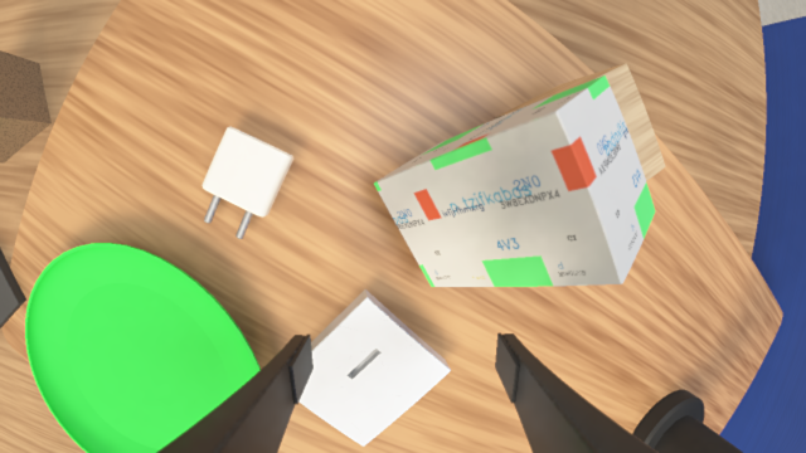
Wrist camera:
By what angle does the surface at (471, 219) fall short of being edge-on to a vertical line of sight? Approximately 29 degrees
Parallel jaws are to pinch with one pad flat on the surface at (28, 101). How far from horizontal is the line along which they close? Approximately 0 degrees
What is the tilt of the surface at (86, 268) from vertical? Approximately 67 degrees
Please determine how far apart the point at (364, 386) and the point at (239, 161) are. Approximately 135mm
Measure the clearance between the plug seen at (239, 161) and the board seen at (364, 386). Approximately 65mm
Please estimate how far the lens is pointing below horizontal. Approximately 78 degrees
